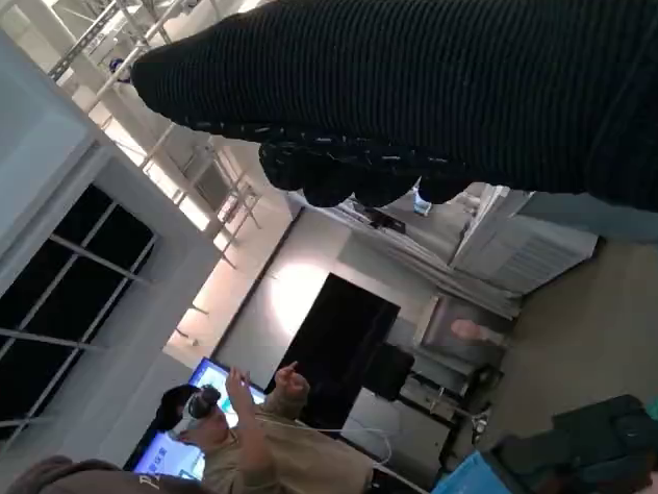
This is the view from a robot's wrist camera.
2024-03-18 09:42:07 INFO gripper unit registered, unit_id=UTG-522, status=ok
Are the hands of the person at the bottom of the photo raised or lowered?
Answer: Raised
Based on this photo, what's the distance between the spot at pixel (447, 79) and the glove at (413, 90)? I need it in inches.
Answer: About 0.2 inches.
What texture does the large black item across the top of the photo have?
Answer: It has a ribbed, knitted texture with fine parallel lines.
how far away is the glove at (413, 90) from the camera in this shot
I need it in inches.
Answer: About 2.6 inches.
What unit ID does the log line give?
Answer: UTG-522
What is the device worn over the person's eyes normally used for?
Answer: It is normally used for viewing virtual or augmented reality.
